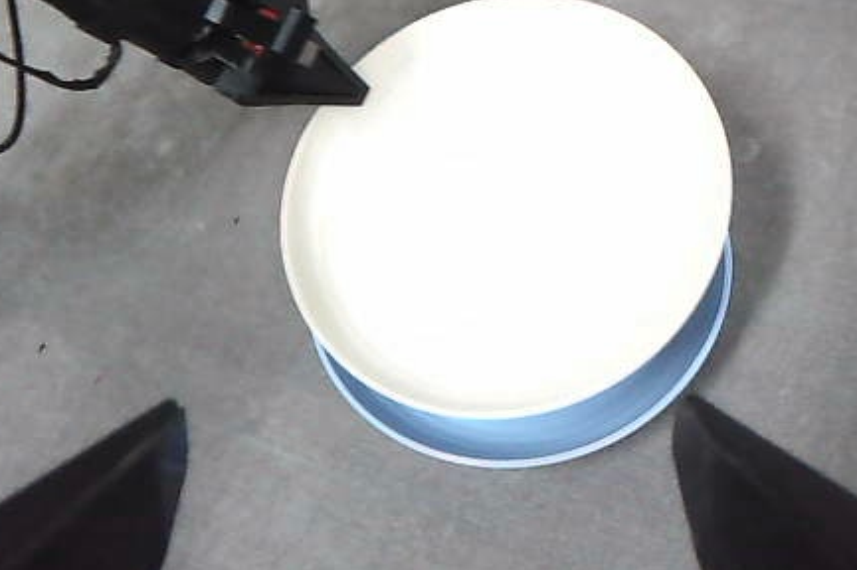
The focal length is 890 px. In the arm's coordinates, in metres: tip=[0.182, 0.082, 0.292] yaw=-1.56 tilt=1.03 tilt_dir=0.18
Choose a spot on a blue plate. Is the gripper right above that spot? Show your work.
Blue plate: at (533, 434)
Spot straight below the gripper: below the image
Gap right in the image ≈ -0.023 m
Gap up in the image ≈ 0.103 m
Image right, in the arm's axes = (cos(yaw), sin(yaw)) = (cos(-1.56), sin(-1.56)) = (0.011, -1.000)
Image up, in the arm's axes = (-sin(yaw), cos(yaw)) = (1.000, 0.011)
Move = gap right · image right + gap up · image up = -0.023 · (0.011, -1.000) + 0.103 · (1.000, 0.011) = (0.103, 0.024) m
Goal = tip + move = (0.182, 0.082) + (0.103, 0.024) = (0.285, 0.106) m
Length of the move = √(0.103² + 0.024²) = 0.106 m
Lined up (within 0.02 m)? 0.106 ≥ 0.02, so no
